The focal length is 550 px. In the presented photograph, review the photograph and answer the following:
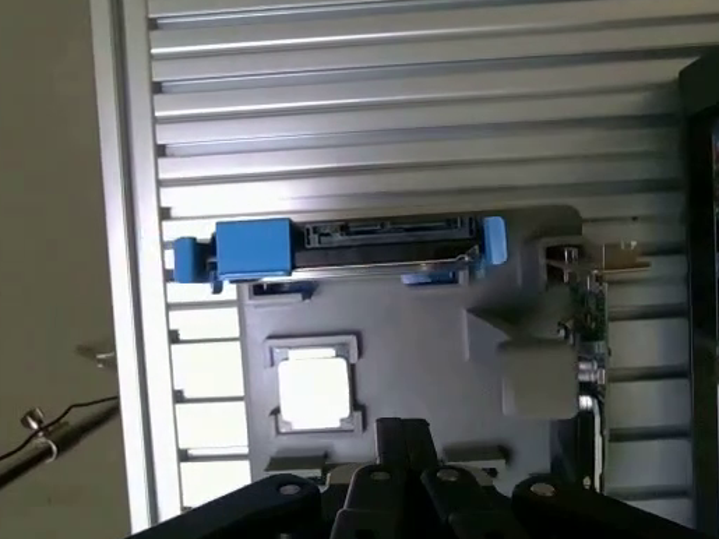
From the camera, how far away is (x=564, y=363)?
0.663 feet

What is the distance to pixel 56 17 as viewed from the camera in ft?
3.956

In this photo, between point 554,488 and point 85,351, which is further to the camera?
point 85,351

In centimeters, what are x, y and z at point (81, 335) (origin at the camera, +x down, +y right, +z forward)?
(14.7, -61.6, 120.6)

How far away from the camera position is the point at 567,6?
0.339 m

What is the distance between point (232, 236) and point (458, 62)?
0.219 meters

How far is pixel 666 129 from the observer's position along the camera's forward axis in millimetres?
337

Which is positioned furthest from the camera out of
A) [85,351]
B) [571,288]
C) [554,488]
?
[85,351]

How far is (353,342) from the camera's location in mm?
331

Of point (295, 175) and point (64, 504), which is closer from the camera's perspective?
point (295, 175)

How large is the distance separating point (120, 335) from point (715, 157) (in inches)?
14.83

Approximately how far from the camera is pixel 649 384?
13.49 inches

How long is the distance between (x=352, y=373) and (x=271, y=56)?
0.205 m

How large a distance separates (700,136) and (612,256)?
16.0cm

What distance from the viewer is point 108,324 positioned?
3.931 ft

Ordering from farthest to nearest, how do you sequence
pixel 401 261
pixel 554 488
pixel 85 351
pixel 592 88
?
pixel 85 351
pixel 592 88
pixel 401 261
pixel 554 488

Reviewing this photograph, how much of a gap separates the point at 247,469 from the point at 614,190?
292 mm

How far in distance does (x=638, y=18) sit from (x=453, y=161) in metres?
0.140

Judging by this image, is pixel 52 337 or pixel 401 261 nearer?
pixel 401 261

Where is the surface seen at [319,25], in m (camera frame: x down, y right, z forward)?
(-0.151, -0.025, 0.346)

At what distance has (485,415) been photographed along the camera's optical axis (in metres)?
0.340

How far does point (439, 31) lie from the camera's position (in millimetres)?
343

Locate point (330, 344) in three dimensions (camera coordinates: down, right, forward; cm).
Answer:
(4.5, -1.8, 33.3)
